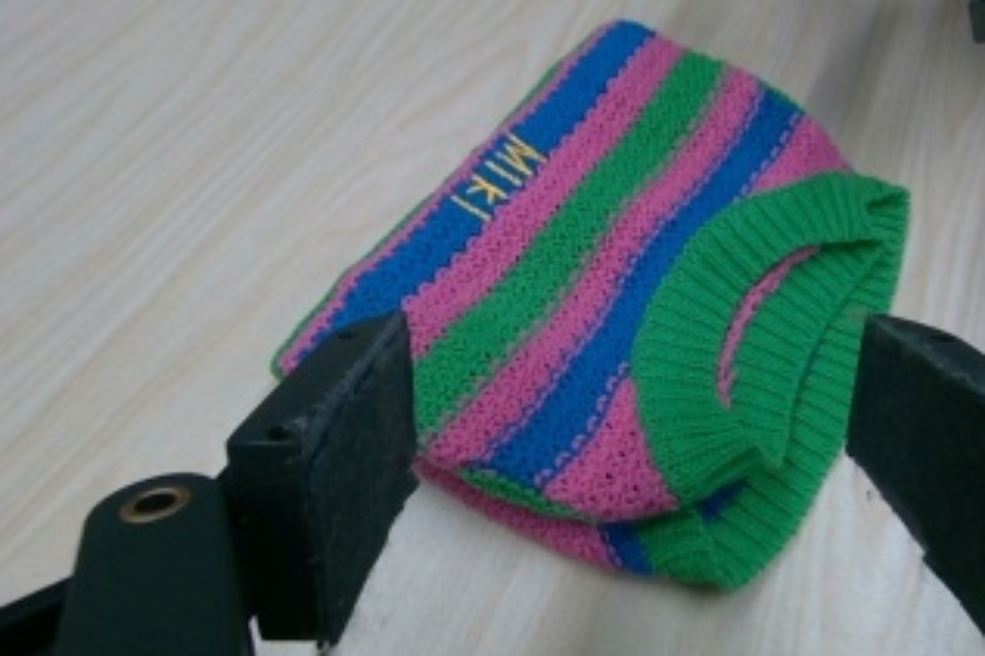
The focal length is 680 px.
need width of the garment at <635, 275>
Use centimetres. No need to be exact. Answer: 13 cm
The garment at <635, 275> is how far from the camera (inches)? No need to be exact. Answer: 8 in
